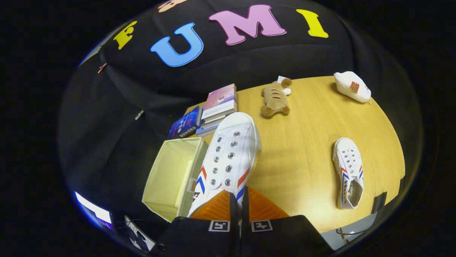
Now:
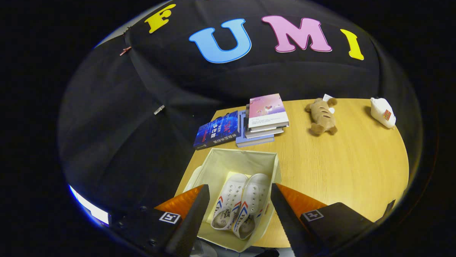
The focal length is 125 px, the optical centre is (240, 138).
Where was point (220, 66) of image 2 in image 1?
[181, 68]
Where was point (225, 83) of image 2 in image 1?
[188, 82]
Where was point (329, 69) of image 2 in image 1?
[284, 51]
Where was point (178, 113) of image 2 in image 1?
[156, 115]
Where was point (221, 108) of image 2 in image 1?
[191, 105]
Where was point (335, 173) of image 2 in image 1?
[285, 155]
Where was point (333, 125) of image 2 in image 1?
[285, 105]
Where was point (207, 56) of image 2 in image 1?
[168, 62]
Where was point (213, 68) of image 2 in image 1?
[175, 71]
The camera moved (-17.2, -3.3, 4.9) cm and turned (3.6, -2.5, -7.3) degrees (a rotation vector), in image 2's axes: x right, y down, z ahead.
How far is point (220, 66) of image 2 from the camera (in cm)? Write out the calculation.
In image 1: (181, 68)
Lens distortion: too large to triangulate
Estimated depth ~ 62.2 cm
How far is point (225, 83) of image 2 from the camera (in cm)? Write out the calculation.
In image 1: (188, 82)
Lens distortion: too large to triangulate
Estimated depth ~ 71.9 cm
